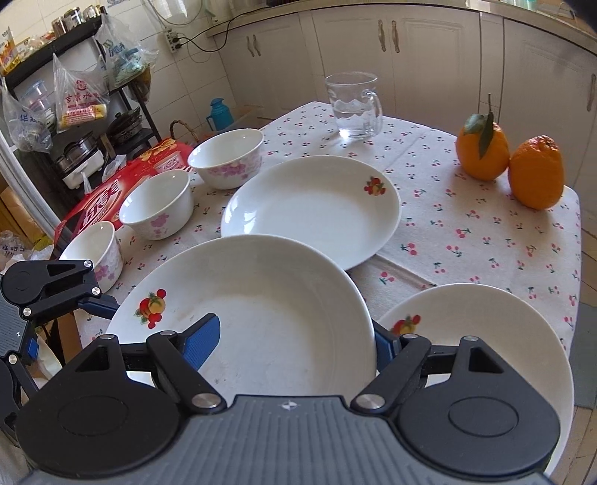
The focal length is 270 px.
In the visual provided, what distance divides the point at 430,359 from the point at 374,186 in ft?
0.778

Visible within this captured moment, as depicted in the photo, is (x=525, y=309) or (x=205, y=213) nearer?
(x=525, y=309)

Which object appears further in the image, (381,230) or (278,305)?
(381,230)

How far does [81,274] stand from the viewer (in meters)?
0.172

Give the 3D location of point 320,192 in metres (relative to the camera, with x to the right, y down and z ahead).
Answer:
(0.038, -0.077, 0.327)

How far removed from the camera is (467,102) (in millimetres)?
764

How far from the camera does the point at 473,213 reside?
26.1 cm

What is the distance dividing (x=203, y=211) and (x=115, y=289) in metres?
0.157

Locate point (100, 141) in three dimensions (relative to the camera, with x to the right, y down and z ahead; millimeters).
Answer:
(-938, -572, 1059)

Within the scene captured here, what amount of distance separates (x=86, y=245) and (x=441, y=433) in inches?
16.76

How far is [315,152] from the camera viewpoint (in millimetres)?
399

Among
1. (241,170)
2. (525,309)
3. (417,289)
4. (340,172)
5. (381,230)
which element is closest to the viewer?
(525,309)

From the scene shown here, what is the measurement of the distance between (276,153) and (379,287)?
0.282 m

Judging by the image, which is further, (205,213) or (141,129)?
(141,129)

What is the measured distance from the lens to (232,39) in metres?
1.304

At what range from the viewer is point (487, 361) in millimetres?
68

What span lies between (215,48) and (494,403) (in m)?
2.046

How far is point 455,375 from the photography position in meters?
0.061

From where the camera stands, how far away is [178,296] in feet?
0.568

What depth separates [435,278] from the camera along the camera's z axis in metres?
0.224

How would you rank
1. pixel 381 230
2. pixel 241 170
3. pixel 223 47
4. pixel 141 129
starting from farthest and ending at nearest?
pixel 223 47 > pixel 141 129 > pixel 241 170 > pixel 381 230

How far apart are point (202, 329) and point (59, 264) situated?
0.508 feet

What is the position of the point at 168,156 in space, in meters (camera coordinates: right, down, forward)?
(-0.288, -0.239, 0.591)
